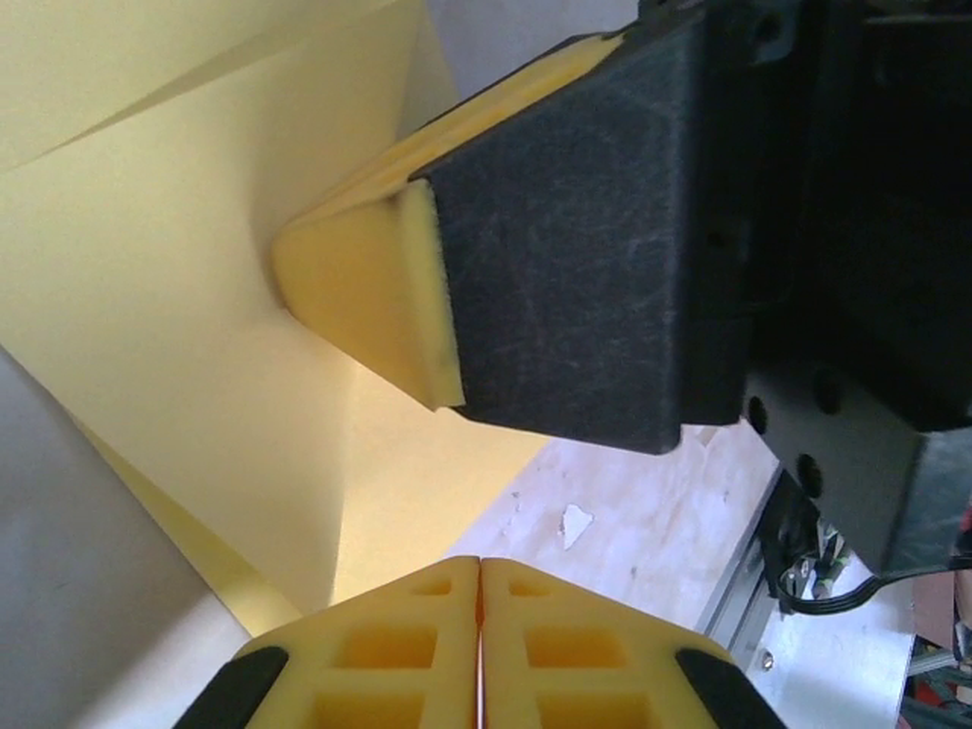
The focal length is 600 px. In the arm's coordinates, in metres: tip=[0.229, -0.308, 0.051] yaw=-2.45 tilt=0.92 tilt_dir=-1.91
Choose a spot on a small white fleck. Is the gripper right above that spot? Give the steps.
Small white fleck: at (576, 524)
Going straight down, the gripper lands at: (342, 538)
Gap right in the picture ~ 0.082 m
Gap up in the picture ~ -0.015 m (measured in the arm's xy plane; from this camera angle, the point appears above the landing spot)
Picture right, in the arm's axes = (cos(yaw), sin(yaw)) = (cos(-2.45), sin(-2.45)) = (-0.770, -0.638)
Picture up, in the arm's axes = (-sin(yaw), cos(yaw)) = (0.638, -0.770)
Move = gap right * picture right + gap up * picture up = 0.082 * (-0.770, -0.638) + (-0.015) * (0.638, -0.770) = (-0.073, -0.041) m
New position = tip + move = (0.229, -0.308) + (-0.073, -0.041) = (0.156, -0.349) m
Distance to move = sqrt((-0.073)**2 + (-0.041)**2) = 0.084 m
Lined up (within 0.02 m)? 0.084 >= 0.02, so no
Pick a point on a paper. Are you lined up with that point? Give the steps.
Paper: at (184, 350)
Going straight down, the gripper lands at: (342, 538)
Gap right in the picture ~ -0.030 m
Gap up in the picture ~ 0.037 m
Picture right, in the arm's axes = (cos(yaw), sin(yaw)) = (cos(-2.45), sin(-2.45)) = (-0.770, -0.638)
Picture up, in the arm's axes = (-sin(yaw), cos(yaw)) = (0.638, -0.770)
Move = gap right * picture right + gap up * picture up = -0.030 * (-0.770, -0.638) + 0.037 * (0.638, -0.770) = (0.047, -0.009) m
New position = tip + move = (0.229, -0.308) + (0.047, -0.009) = (0.276, -0.317) m
Distance to move = sqrt(0.047**2 + (-0.009)**2) = 0.048 m
Lined up (within 0.02 m)? 0.048 >= 0.02, so no
